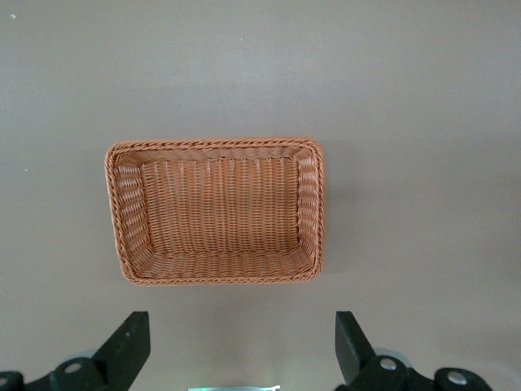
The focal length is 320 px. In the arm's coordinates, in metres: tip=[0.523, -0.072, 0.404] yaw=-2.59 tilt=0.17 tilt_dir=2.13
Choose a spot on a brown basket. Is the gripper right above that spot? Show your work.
Brown basket: at (210, 211)
Going straight down, the gripper lands at: (256, 175)
Gap right in the image ~ -0.084 m
Gap up in the image ~ -0.061 m
Image right, in the arm's axes = (cos(yaw), sin(yaw)) = (cos(-2.59), sin(-2.59)) = (-0.852, -0.524)
Image up, in the arm's axes = (-sin(yaw), cos(yaw)) = (0.524, -0.852)
Move = gap right * image right + gap up * image up = -0.084 * (-0.852, -0.524) + (-0.061) * (0.524, -0.852) = (0.040, 0.096) m
New position = tip + move = (0.523, -0.072) + (0.040, 0.096) = (0.563, 0.024) m
Distance to move = sqrt(0.040**2 + 0.096**2) = 0.104 m
Lined up (within 0.02 m)? 0.104 >= 0.02, so no
